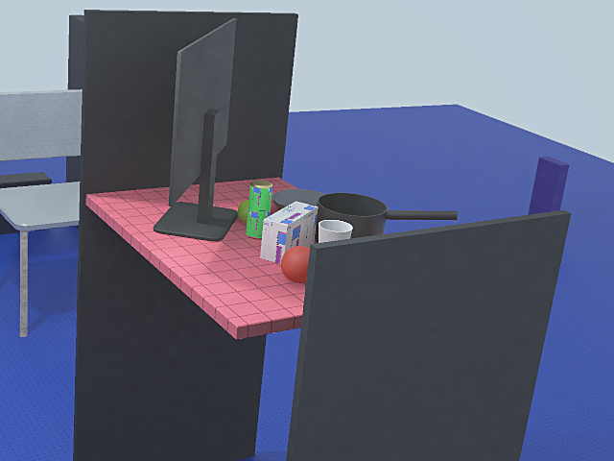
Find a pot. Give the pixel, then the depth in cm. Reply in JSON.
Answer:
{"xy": [368, 208], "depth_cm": 241.7}

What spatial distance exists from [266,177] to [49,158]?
3382mm

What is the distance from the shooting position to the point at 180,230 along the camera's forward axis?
230.0cm

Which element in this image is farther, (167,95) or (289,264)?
(167,95)

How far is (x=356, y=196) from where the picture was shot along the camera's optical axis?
2421 millimetres

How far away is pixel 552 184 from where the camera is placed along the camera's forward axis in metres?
5.447

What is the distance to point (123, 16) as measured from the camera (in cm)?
238.4

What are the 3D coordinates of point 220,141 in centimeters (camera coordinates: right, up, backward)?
(-22.2, 22.7, -250.1)

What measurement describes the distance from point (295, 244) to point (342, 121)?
533.4 cm

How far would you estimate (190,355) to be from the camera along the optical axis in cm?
285.6

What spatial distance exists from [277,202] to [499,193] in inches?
150.89

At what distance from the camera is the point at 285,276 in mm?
2091

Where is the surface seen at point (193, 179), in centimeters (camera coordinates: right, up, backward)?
(-26.3, 11.9, -225.5)

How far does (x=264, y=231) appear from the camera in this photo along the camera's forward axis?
86.15 inches

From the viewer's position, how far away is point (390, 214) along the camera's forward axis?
2315 mm

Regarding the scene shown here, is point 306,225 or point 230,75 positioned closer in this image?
point 306,225

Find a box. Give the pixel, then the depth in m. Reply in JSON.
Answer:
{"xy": [288, 230], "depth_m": 2.170}

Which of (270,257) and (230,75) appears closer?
(270,257)

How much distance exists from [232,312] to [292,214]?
373 millimetres
